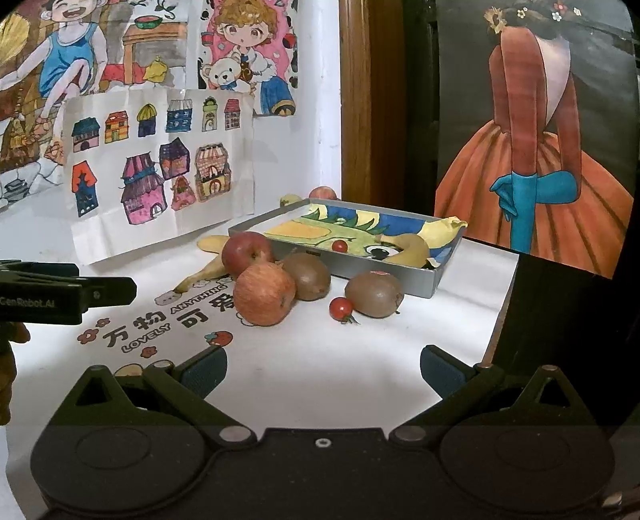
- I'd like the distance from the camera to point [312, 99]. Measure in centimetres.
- Looks like 64.2 cm.
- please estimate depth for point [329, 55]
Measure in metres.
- Estimated at 0.590 m.
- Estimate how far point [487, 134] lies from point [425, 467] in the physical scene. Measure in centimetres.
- About 83.4 cm, straight-line.
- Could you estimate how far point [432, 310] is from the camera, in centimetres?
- 33.1 cm from the camera.
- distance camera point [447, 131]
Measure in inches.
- 27.6 in from the camera.
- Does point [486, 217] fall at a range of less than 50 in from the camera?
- yes
